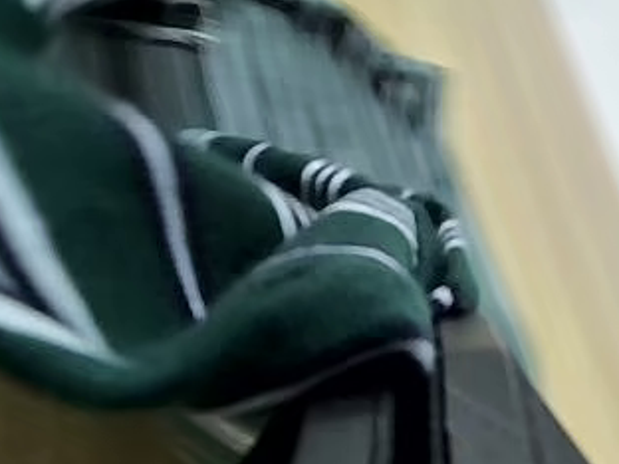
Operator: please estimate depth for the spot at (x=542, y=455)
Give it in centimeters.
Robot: 6.0 cm
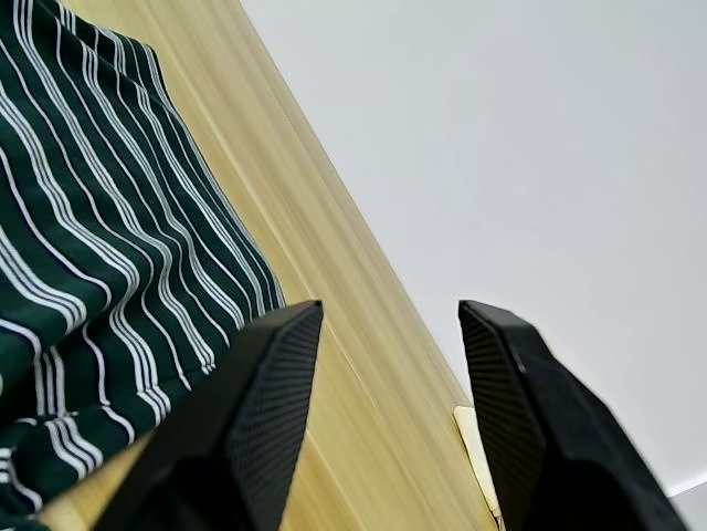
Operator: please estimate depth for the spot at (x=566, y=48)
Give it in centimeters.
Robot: 55.7 cm
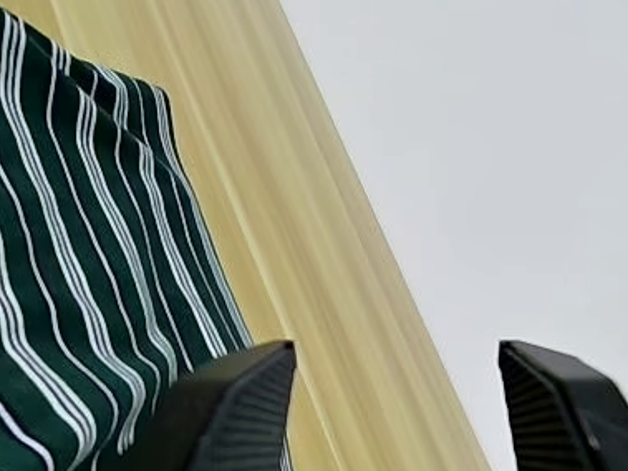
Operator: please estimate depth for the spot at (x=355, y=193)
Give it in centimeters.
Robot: 67.0 cm
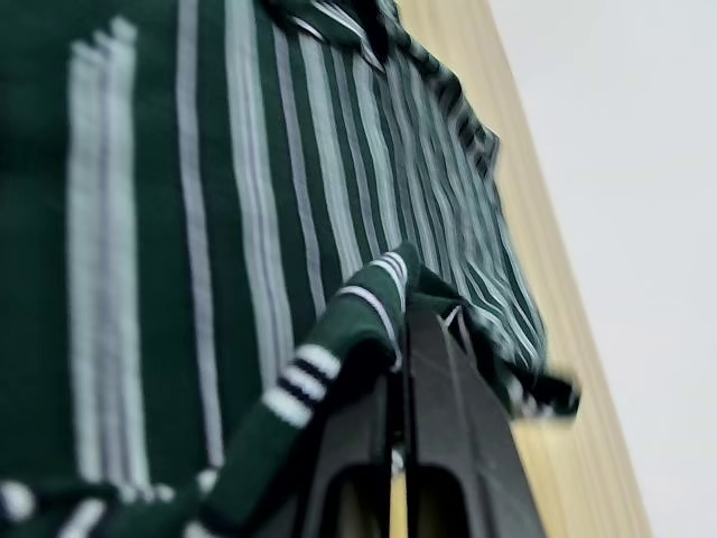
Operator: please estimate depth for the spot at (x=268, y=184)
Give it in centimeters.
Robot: 15.1 cm
